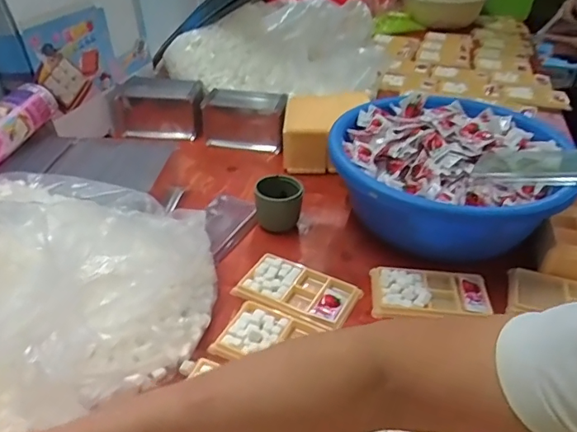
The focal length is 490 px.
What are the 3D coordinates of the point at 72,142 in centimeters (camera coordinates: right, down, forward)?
(-32.1, -11.0, 73.3)

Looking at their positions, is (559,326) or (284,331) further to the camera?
(284,331)

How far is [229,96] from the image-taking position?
86.2 centimetres

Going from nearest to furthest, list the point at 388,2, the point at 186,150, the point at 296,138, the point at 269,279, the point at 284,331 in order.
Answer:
the point at 284,331, the point at 269,279, the point at 296,138, the point at 186,150, the point at 388,2

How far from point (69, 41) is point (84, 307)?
0.512 m

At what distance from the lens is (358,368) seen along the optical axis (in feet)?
1.045

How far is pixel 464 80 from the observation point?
115.8 cm

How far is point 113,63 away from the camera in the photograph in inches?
34.79

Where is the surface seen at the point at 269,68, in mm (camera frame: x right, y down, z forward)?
(-40, -309, 1035)

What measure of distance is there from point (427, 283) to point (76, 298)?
391 millimetres

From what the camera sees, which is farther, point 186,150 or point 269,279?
point 186,150

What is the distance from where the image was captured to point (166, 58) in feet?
3.392

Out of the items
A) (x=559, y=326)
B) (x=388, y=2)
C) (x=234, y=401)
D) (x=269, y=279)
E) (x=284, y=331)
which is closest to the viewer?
(x=559, y=326)

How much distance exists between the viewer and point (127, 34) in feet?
3.166

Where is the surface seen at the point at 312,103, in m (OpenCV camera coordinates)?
(0.042, -0.196, 0.860)

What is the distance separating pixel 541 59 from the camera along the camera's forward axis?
5.243 feet

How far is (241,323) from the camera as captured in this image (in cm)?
53.9

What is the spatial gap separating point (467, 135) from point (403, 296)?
0.278 m

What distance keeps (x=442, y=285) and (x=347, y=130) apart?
0.252 metres

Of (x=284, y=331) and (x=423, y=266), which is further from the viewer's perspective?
(x=423, y=266)

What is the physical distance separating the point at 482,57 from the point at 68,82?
1.017m

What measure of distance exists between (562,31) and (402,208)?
0.934m

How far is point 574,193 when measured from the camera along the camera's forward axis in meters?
0.577
